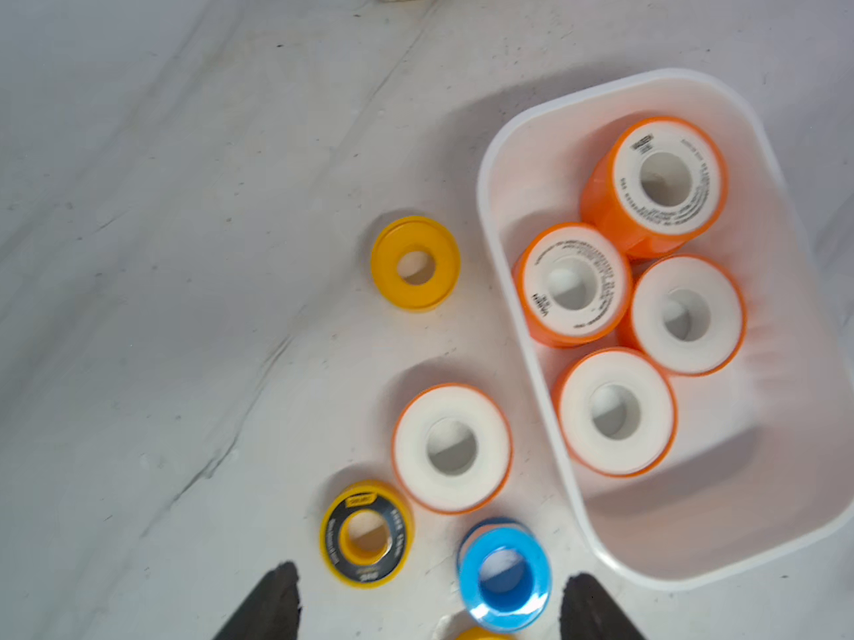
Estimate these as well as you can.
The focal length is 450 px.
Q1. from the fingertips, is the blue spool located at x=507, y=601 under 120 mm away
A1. no

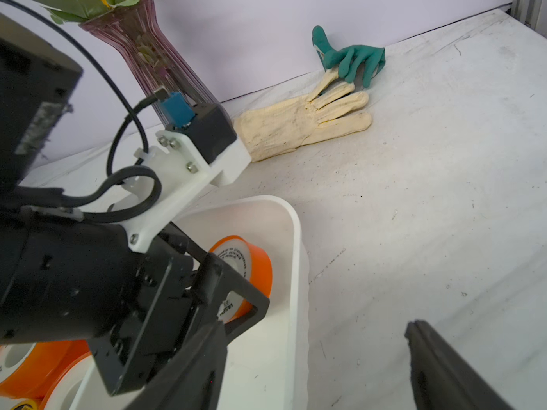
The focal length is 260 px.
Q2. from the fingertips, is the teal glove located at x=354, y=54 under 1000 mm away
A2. yes

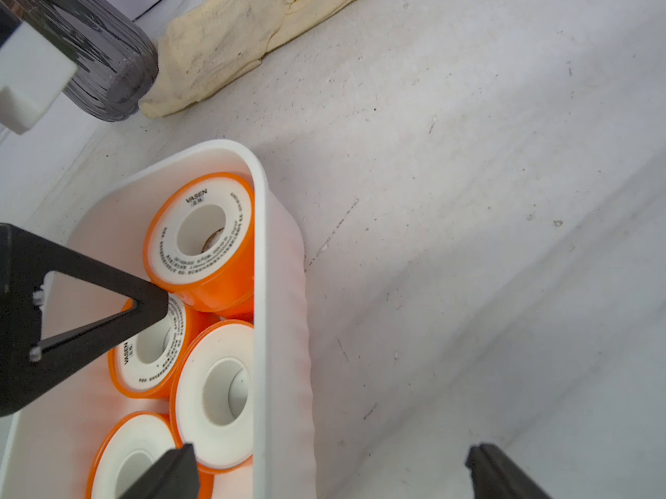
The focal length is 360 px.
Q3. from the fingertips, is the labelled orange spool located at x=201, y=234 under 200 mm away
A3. yes

